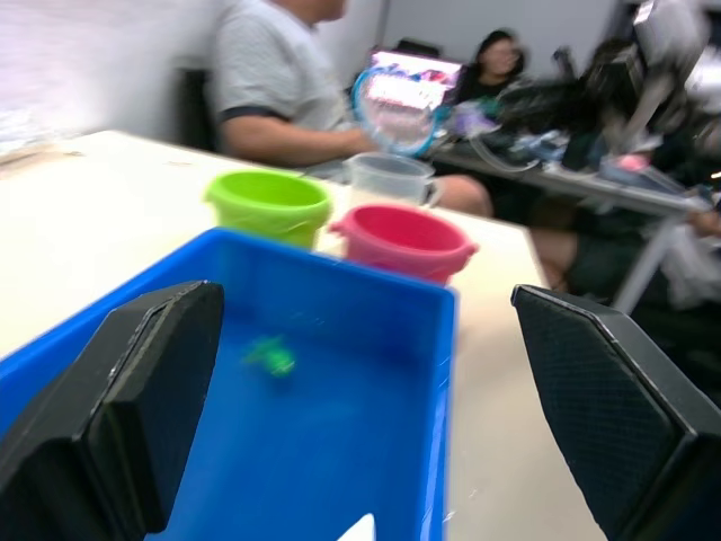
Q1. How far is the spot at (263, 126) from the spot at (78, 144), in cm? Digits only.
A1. 34.1

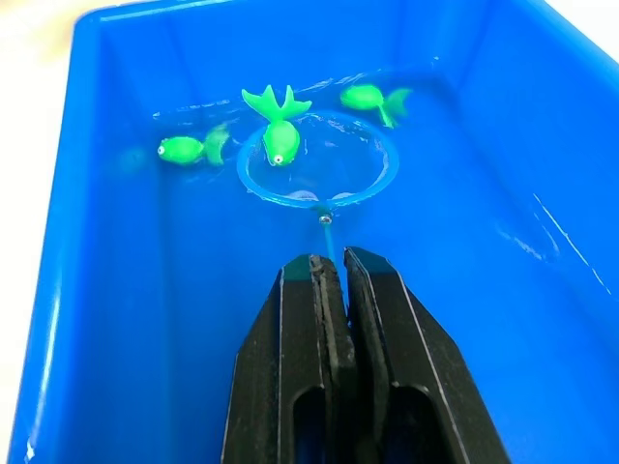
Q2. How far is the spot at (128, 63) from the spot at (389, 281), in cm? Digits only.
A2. 17.9

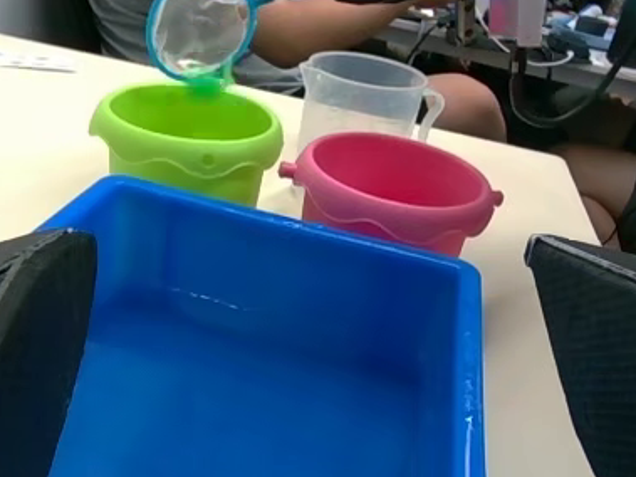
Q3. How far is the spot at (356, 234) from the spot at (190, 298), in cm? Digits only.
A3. 9.4

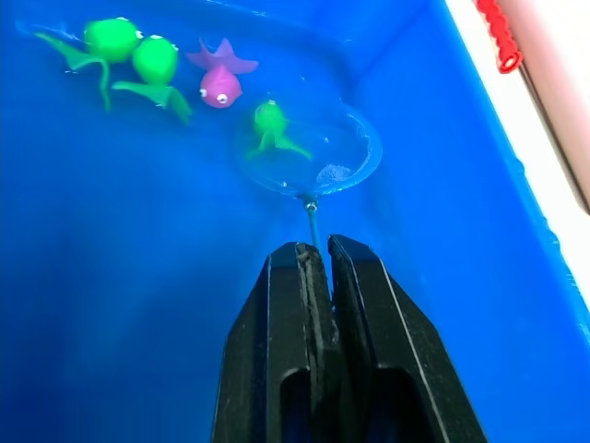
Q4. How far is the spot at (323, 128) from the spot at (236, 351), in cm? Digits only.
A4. 14.0

